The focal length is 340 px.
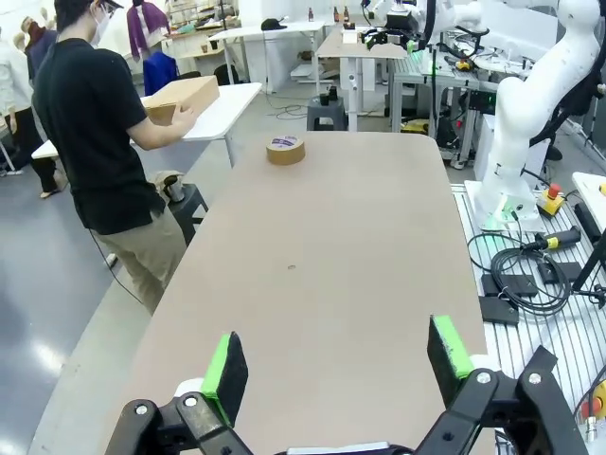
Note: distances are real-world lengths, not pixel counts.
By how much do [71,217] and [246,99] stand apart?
1.976 meters

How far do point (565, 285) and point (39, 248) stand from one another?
10.214 ft

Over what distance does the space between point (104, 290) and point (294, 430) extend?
5.921ft

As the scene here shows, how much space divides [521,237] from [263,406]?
822mm

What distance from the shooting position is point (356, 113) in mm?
2489

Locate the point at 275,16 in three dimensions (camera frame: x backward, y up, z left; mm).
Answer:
(-3357, 2426, 294)

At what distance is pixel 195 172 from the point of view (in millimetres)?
2745

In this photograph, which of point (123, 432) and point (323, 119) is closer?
point (123, 432)

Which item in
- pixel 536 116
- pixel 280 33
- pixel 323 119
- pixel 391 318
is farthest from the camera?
pixel 280 33

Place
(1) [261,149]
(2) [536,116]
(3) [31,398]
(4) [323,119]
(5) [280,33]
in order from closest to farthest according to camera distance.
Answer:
1. (2) [536,116]
2. (1) [261,149]
3. (3) [31,398]
4. (4) [323,119]
5. (5) [280,33]

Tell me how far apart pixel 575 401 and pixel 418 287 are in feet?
1.512

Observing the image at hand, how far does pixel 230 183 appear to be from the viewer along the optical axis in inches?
35.61

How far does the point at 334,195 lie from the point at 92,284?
1.769 m

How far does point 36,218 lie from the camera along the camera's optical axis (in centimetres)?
246.4

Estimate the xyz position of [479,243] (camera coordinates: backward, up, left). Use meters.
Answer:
(-0.864, -0.034, -0.496)

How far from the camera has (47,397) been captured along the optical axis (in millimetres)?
1273

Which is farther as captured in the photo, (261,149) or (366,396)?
(261,149)

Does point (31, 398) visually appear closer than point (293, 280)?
No

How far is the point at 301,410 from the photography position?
1.490 feet

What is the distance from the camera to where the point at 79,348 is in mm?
1510

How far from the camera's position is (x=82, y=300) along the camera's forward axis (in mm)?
1762

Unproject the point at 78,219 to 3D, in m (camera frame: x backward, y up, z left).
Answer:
(-2.375, 0.093, 1.807)

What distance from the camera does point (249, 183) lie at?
894 millimetres
